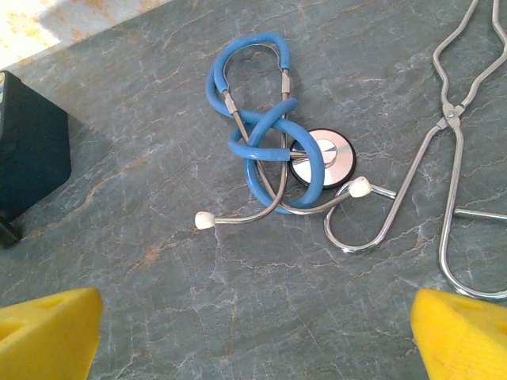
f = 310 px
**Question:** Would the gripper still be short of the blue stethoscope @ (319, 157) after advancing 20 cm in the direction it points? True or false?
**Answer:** false

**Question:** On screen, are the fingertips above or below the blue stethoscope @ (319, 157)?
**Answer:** below

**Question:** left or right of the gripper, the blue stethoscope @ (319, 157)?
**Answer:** right

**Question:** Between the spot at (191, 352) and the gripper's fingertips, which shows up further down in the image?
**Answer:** the spot at (191, 352)

